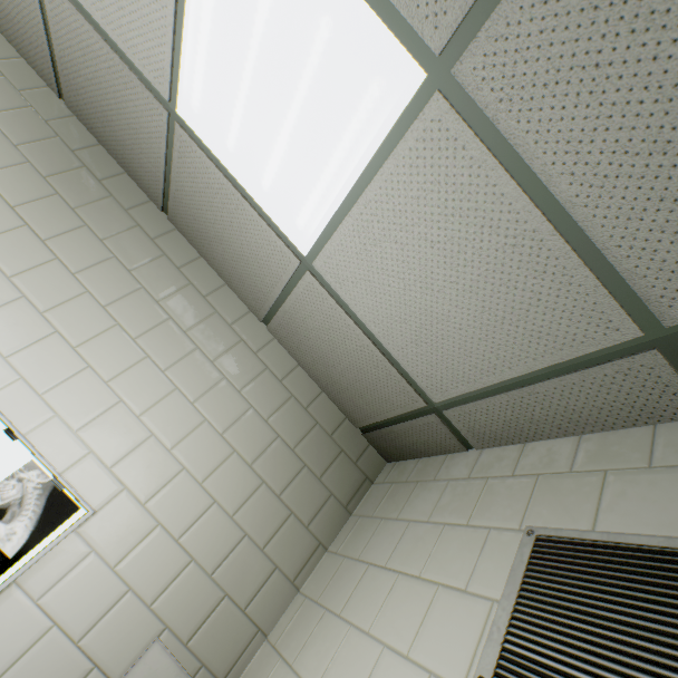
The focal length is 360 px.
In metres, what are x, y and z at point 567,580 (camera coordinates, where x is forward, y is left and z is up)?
(0.98, -0.63, -0.67)

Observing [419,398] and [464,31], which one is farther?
[419,398]

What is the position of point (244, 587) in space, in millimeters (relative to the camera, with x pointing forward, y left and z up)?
(1882, 495, -1305)

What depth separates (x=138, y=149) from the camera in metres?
2.18

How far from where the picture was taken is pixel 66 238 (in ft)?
6.95

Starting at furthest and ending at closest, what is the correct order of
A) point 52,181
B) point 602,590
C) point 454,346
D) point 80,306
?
point 52,181 → point 80,306 → point 454,346 → point 602,590

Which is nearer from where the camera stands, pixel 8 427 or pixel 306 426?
pixel 8 427

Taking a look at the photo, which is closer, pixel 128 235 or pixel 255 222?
pixel 255 222

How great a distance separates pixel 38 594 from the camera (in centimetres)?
155

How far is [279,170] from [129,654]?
2250 millimetres

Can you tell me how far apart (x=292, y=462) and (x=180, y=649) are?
3.25ft

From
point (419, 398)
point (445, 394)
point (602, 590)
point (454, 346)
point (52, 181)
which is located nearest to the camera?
point (602, 590)

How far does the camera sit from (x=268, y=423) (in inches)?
88.6

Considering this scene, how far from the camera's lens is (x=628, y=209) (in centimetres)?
91

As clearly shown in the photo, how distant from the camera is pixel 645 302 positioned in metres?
1.01

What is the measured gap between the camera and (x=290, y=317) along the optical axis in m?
2.21

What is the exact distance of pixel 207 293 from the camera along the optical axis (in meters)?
2.38

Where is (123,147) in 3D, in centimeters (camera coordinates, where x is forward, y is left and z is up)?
(228, 136, 121)

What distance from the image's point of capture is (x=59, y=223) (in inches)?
83.9

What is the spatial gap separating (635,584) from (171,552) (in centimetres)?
188

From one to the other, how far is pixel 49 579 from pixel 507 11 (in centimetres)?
258

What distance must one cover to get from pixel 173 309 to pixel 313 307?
93 cm

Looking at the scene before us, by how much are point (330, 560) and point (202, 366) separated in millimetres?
1349
